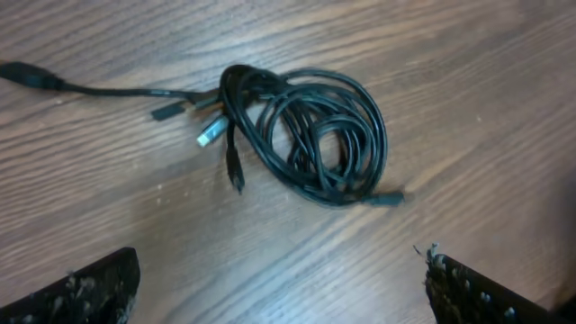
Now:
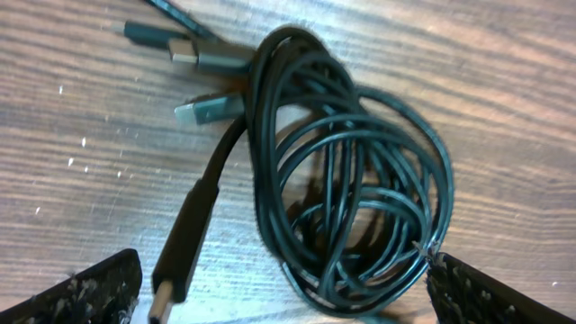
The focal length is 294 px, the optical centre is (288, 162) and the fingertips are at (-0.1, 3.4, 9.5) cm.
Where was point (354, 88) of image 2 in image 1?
[279, 78]
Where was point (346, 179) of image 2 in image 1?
[303, 126]
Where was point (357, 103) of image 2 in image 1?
[286, 84]
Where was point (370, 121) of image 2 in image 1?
[297, 89]
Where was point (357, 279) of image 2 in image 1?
[345, 176]
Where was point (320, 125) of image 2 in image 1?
[272, 105]
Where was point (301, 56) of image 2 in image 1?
[241, 78]
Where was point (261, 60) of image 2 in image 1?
[223, 91]
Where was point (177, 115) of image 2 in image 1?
[199, 145]
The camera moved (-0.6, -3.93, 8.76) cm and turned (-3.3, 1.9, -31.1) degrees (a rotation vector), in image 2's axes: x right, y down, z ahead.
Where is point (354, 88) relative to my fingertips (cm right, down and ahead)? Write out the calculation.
Match in image 1: (279, 78)
Lens distortion: small
Without the rotation = (279, 78) rotated by (3.3, -1.9, 31.1) degrees = (319, 65)
Disparity in x = 319 − 354 = -35 px
Pixels from centre = 319 − 288 = 31 px
Depth = (focal length × move right − pixels from centre × move ahead) ÷ disparity = (294 × (-0.6) − 31 × 8.76) ÷ (-35) = (-176.4 − 271.56) ÷ (-35) = -447.96 ÷ (-35) = 12.8 cm
Right of the camera = (x − centre x) × depth ÷ focal length = (354 − 288) × 12.8 ÷ 294 = 2.9 cm
Down from the camera = (y − centre y) × depth ÷ focal length = (88 − 162) × 12.8 ÷ 294 = -3.2 cm
Offset = (right, down, depth) − fingertips = (2.9, -3.2, 12.8) − (-0.1, 3.4, 9.5) = (3.0, -6.6, 3.3) cm
Is that point where the fingertips would close? no
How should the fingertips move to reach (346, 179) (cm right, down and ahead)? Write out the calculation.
Match in image 1: (303, 126)
Lens distortion: small
Without the rotation = (303, 126) rotated by (3.3, -1.9, 31.1) degrees = (315, 120)
Disparity in y = 120 − 179 = -59 px
Pixels from centre = 120 − 162 = -42 px
Depth = (focal length × move down − pixels from centre × move ahead) ÷ disparity = (294 × (-3.93) − (-42) × 8.76) ÷ (-59) = (-1155.42 − (-367.92)) ÷ (-59) = -787.5 ÷ (-59) = 13.3 cm
Right of the camera = (x − centre x) × depth ÷ focal length = (346 − 288) × 13.3 ÷ 294 = 2.6 cm
Down from the camera = (y − centre y) × depth ÷ focal length = (179 − 162) × 13.3 ÷ 294 = 0.8 cm
Offset = (right, down, depth) − fingertips = (2.6, 0.8, 13.3) − (-0.1, 3.4, 9.5) = (2.7, -2.6, 3.8) cm
Is that point where the fingertips would close? no
